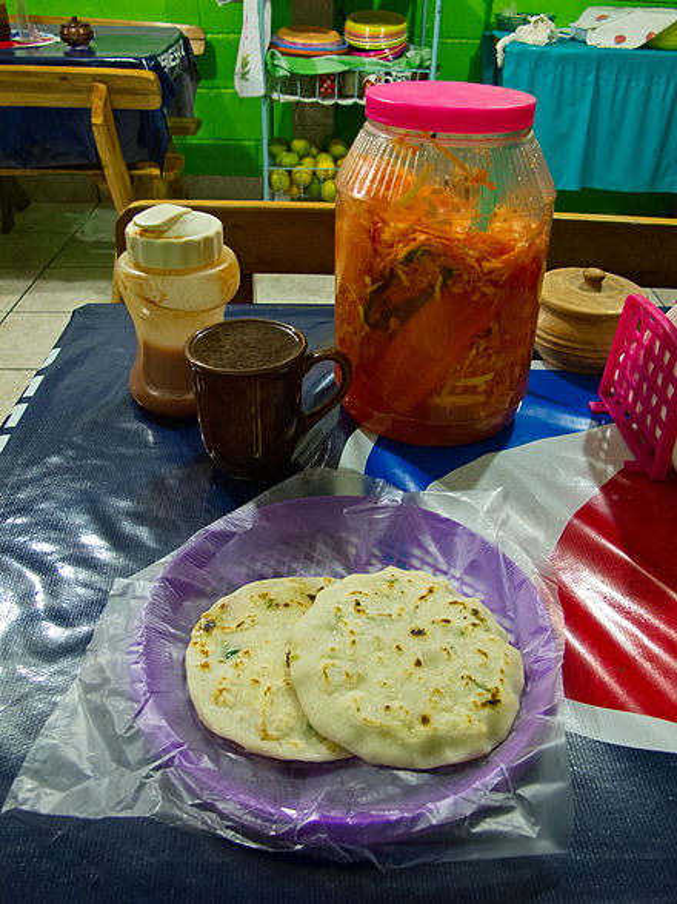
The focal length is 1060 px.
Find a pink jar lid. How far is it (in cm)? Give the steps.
Location: (450, 107)
Endpoints: (365, 102), (534, 111)
Apparent size = sqrt((534 - 365)^2 + (111 - 102)^2) = 169 px
Physical size ≈ 11.3 cm
Depth = focal length * physical size / apparent size = 1060 * 11.3 / 169 = 70.9 cm
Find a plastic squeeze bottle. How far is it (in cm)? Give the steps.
Location: (173, 297)
Endpoints: (160, 413), (182, 207)
Apparent size = sqrt((182 - 160)^2 + (413 - 207)^2) = 207 px
Physical size ≈ 15.1 cm
Depth = focal length * physical size / apparent size = 1060 * 15.1 / 207 = 77.3 cm
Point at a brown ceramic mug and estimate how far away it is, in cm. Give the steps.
Location: (256, 393)
Endpoints: (251, 478), (260, 319)
Apparent size = sqrt((260 - 251)^2 + (478 - 319)^2) = 159 px
Physical size ≈ 11.1 cm
Depth = focal length * physical size / apparent size = 1060 * 11.1 / 159 = 74.0 cm
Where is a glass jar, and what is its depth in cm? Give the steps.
Location: (440, 257)
Endpoints: (431, 442), (450, 82)
Apparent size = sqrt((450 - 431)^2 + (442 - 82)^2) = 361 px
Physical size ≈ 25.4 cm
Depth = focal length * physical size / apparent size = 1060 * 25.4 / 361 = 74.6 cm
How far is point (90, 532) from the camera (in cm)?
73.3
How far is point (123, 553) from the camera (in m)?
0.713
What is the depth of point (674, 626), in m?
0.659
